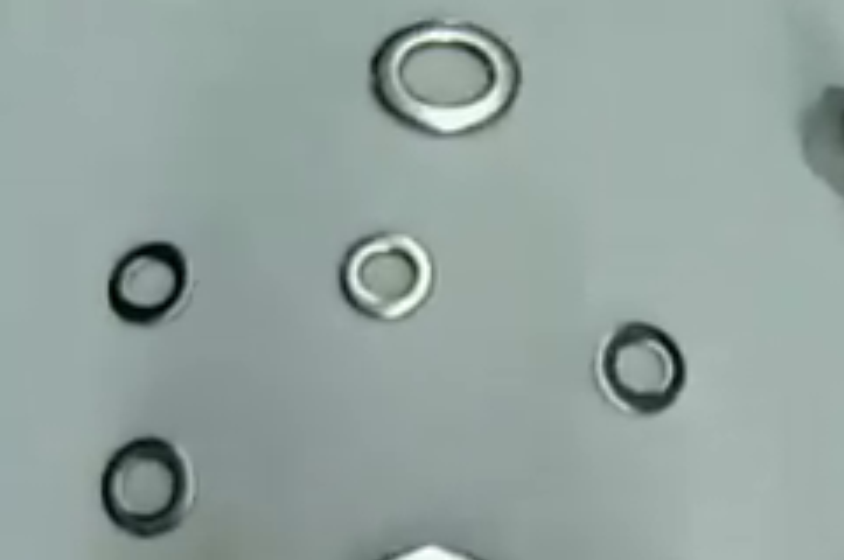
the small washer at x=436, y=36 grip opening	1.4 inches.
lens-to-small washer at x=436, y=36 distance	6.9 inches.
